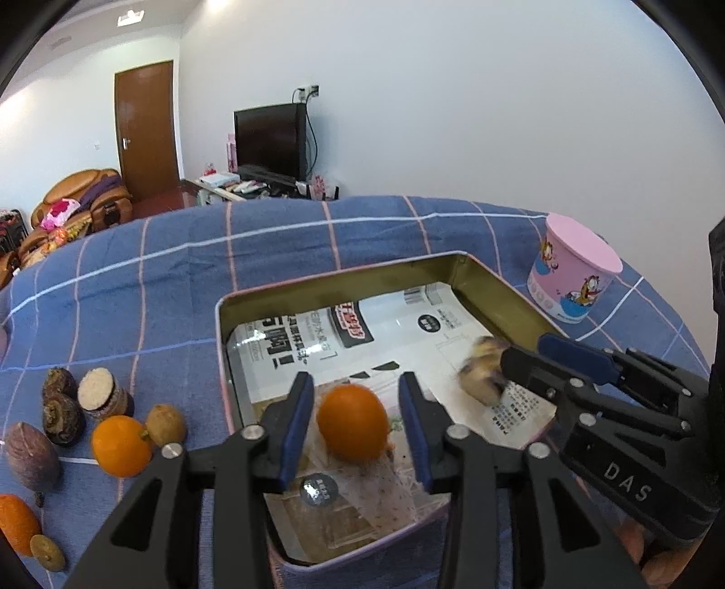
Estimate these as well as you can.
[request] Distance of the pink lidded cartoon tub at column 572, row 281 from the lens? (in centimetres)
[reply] 20.6 centimetres
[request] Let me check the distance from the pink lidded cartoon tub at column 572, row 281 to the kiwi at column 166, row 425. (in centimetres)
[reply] 33.7 centimetres
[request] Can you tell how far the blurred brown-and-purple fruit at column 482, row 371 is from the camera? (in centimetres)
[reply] 15.6 centimetres
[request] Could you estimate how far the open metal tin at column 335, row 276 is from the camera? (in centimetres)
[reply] 18.7 centimetres
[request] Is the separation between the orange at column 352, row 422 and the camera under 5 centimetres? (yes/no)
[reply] No
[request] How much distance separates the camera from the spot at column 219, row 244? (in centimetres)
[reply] 21.4 centimetres
